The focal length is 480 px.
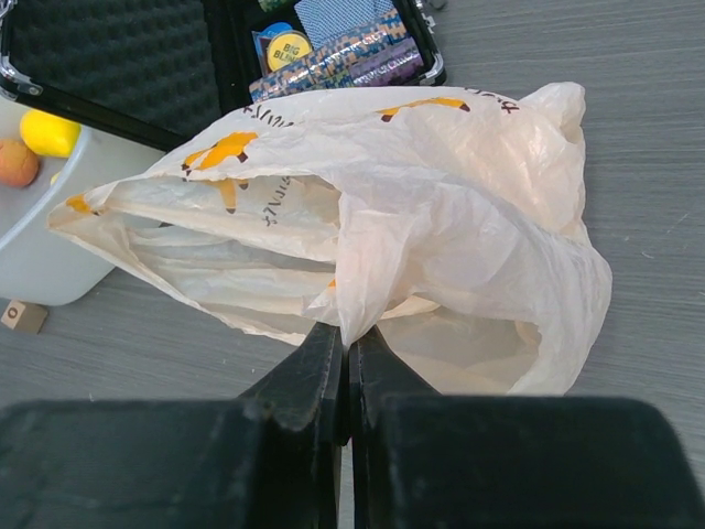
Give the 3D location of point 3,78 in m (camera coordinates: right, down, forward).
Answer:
(-0.246, -0.131, 0.335)

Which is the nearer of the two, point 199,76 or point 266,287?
point 266,287

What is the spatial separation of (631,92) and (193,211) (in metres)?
0.374

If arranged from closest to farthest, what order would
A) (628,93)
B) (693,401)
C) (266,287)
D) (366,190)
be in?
(366,190) < (266,287) < (693,401) < (628,93)

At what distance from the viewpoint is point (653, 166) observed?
14.61 inches

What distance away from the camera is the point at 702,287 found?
0.334 metres

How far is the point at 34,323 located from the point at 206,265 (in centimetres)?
44.8

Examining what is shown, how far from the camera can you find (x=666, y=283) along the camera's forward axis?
13.51 inches

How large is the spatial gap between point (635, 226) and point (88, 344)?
0.554 metres

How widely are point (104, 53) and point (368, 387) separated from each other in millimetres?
444

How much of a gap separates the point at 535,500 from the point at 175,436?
0.96 inches

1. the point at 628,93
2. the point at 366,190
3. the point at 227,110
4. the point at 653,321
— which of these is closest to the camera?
the point at 366,190

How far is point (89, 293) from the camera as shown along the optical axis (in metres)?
0.557

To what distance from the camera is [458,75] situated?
0.463m

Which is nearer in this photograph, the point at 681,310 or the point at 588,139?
the point at 681,310

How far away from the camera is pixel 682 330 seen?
13.01 inches

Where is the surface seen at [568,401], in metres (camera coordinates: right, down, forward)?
(0.016, 0.010, 0.035)

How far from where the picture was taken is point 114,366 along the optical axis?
0.510 m

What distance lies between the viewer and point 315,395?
82 millimetres

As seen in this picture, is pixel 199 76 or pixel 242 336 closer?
pixel 242 336

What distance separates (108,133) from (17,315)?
275 millimetres

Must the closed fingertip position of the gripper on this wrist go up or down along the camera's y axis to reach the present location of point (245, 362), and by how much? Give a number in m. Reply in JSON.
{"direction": "down", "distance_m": 0.075}

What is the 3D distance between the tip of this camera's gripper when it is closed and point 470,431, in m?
0.117

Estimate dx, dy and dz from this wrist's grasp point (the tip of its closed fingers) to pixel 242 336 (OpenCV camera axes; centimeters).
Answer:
(-10.4, 5.2, 31.2)

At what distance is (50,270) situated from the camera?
481 mm

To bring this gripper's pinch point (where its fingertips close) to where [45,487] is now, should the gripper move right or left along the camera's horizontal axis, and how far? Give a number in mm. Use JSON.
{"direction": "left", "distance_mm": 18}

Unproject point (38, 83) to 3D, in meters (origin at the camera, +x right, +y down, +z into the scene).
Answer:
(-0.230, -0.132, 0.346)
